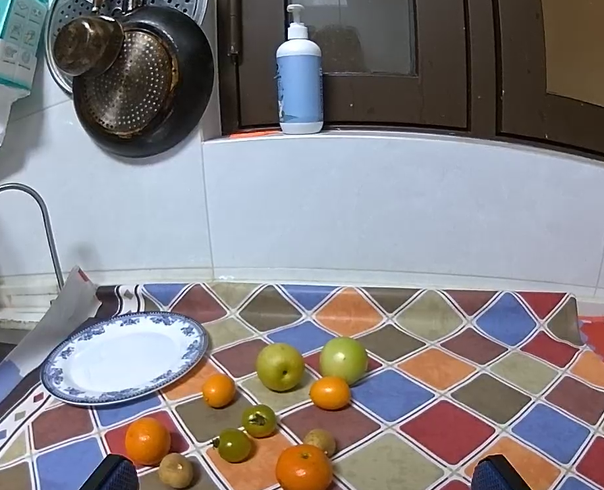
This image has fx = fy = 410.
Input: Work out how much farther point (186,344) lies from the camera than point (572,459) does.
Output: around 8.2 inches
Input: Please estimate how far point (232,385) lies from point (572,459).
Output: around 13.1 inches
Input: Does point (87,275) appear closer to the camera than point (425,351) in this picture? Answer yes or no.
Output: no
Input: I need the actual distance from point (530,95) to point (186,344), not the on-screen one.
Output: around 23.6 inches
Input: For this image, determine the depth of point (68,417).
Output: around 13.6 inches
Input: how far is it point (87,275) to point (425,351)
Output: around 21.9 inches
